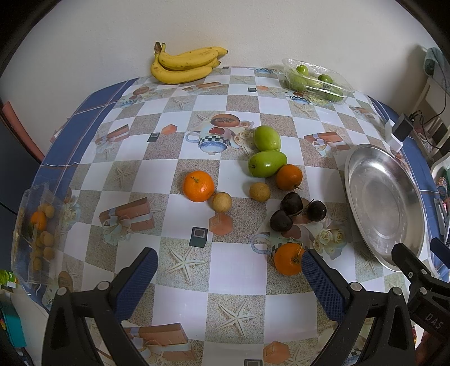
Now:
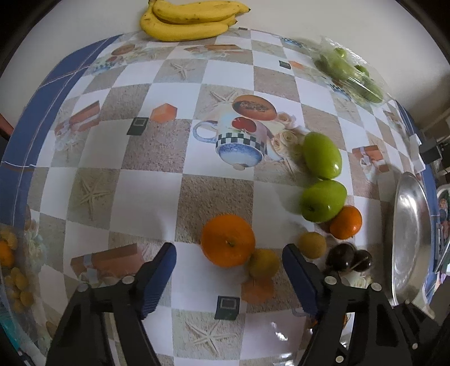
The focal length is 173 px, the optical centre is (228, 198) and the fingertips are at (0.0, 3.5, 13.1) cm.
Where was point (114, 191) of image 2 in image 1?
[137, 171]
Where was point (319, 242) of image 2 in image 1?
[260, 186]
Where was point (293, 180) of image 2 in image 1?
[248, 157]
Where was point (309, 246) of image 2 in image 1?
[254, 190]
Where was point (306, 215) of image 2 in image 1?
[252, 172]
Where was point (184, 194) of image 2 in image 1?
[178, 169]
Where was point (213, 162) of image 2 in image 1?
[196, 152]
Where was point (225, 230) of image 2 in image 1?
[194, 175]
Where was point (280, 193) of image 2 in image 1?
[238, 165]
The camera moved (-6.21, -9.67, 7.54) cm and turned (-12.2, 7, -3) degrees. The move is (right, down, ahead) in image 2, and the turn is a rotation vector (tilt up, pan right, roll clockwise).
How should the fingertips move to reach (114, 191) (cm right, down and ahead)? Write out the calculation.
Match in image 1: (137, 171)
Lens distortion: too large to triangulate
Depth ~ 14.3 cm
Right of the camera ~ -11.2 cm
Down from the camera ~ -0.7 cm
Offset = (right, down, depth) - fingertips = (-11.2, -0.7, 14.3) - (0.0, 3.5, 13.1) = (-11.2, -4.2, 1.2) cm
If I closed now, would that point be between the fingertips? no
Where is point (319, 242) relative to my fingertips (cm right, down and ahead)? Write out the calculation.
Match in image 1: (260, 186)
Lens distortion: too large to triangulate
Depth ~ 13.4 cm
Right of the camera ~ 8.1 cm
Down from the camera ~ 3.9 cm
Offset = (right, down, depth) - fingertips = (8.1, 3.9, 13.4) - (0.0, 3.5, 13.1) = (8.1, 0.4, 0.3) cm
If I closed now, would that point be between the fingertips? no
